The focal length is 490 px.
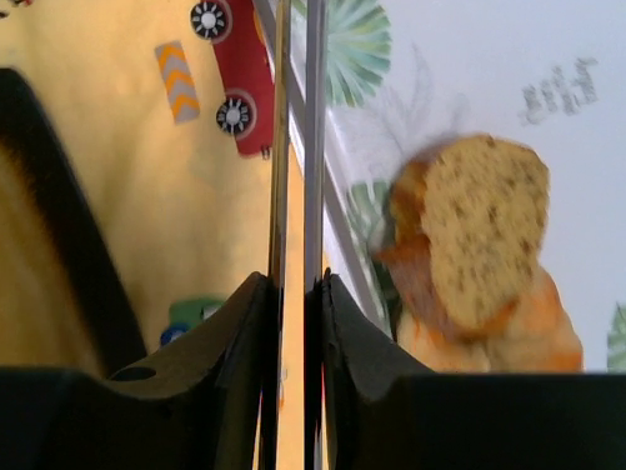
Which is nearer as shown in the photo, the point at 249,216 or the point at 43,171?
the point at 43,171

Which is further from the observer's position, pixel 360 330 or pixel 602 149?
pixel 602 149

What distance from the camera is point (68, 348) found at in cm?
24.1

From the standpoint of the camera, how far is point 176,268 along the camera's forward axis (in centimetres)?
25.9

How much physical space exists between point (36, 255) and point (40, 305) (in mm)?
25

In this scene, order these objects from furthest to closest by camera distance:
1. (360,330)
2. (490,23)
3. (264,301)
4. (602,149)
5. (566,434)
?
(602,149) → (490,23) → (264,301) → (360,330) → (566,434)

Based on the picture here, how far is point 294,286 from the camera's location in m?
0.269

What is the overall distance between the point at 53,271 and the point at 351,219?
15.4 centimetres

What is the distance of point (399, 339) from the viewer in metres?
0.271

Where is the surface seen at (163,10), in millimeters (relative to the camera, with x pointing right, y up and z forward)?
(-74, 111, 240)

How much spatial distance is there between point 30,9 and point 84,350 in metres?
0.163

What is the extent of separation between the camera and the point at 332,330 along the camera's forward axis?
0.321 feet

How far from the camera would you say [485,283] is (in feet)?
0.796

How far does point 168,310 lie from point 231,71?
0.130 meters

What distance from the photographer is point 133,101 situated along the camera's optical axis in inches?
9.52

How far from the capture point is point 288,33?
0.810 feet

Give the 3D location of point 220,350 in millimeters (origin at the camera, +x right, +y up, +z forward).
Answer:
(-17, -21, 89)

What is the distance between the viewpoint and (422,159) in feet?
0.881

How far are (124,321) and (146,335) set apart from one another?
0.094 ft

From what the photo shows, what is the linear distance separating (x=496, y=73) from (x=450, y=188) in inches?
3.42

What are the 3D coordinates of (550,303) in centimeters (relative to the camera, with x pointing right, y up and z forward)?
(13.1, -3.7, 26.7)

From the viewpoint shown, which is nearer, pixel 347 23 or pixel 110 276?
pixel 110 276

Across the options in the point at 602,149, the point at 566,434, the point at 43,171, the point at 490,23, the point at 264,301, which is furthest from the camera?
the point at 602,149
